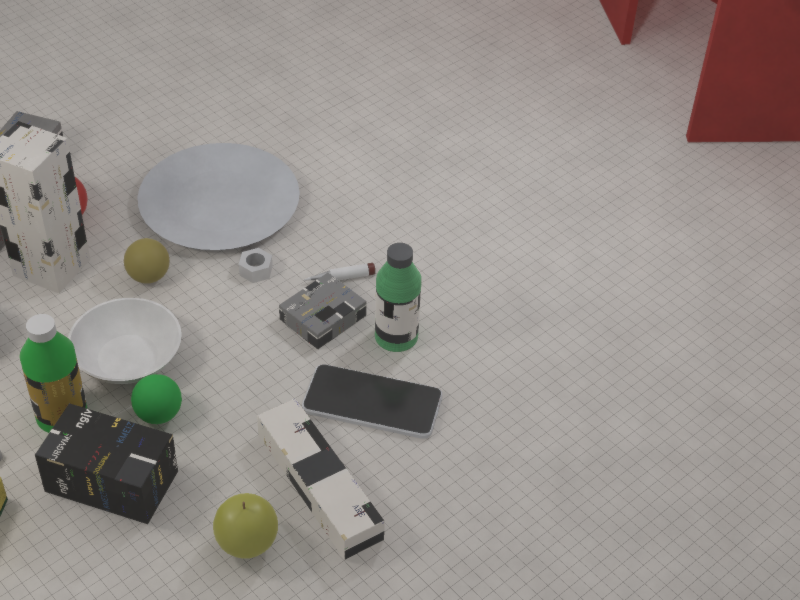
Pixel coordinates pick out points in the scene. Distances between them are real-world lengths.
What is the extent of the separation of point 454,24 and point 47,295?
0.805 meters

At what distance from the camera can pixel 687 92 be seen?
6.525ft

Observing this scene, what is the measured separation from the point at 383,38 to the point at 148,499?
0.929 m

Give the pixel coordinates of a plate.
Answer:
(218, 196)

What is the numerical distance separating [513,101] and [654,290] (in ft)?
1.364

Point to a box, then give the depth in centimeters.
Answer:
[40,208], 155.6 centimeters

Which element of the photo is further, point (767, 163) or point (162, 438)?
point (767, 163)

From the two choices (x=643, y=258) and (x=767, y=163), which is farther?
(x=767, y=163)

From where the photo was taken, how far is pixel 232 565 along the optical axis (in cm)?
139.4

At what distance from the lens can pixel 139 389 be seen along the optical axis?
1490 mm

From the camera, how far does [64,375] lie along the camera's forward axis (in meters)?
1.446

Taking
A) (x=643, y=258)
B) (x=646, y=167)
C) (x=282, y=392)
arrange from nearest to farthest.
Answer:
1. (x=282, y=392)
2. (x=643, y=258)
3. (x=646, y=167)

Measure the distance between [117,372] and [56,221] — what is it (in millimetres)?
199

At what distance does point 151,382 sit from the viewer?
149.0 centimetres

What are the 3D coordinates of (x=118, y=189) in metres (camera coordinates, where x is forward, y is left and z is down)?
(1.798, 0.381, -0.149)

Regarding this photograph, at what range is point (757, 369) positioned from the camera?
160.9 centimetres

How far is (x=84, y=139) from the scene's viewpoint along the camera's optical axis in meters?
1.868

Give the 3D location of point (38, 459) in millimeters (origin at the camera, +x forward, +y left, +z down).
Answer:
(1407, 382, 169)

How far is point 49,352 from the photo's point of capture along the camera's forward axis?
1426 millimetres
